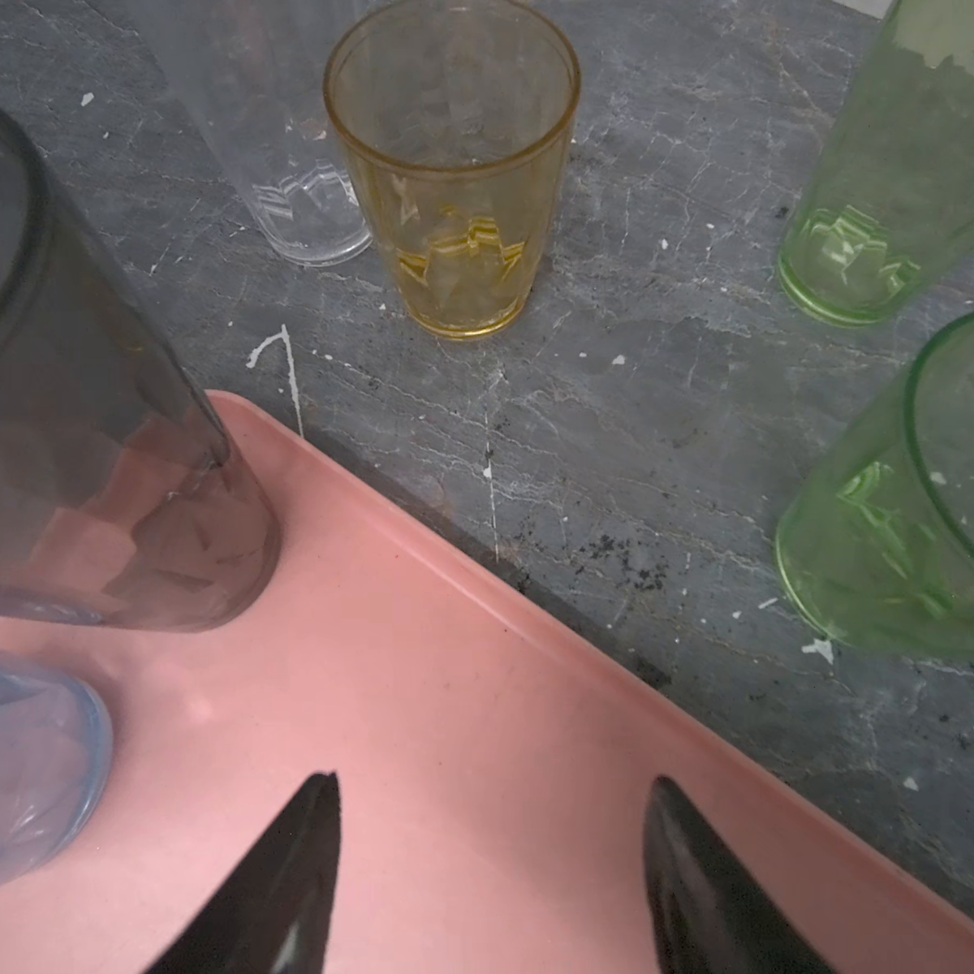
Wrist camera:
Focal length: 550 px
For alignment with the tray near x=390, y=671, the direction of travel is left.
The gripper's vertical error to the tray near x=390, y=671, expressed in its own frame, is 6 centimeters down.
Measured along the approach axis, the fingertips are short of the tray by 8 centimeters.
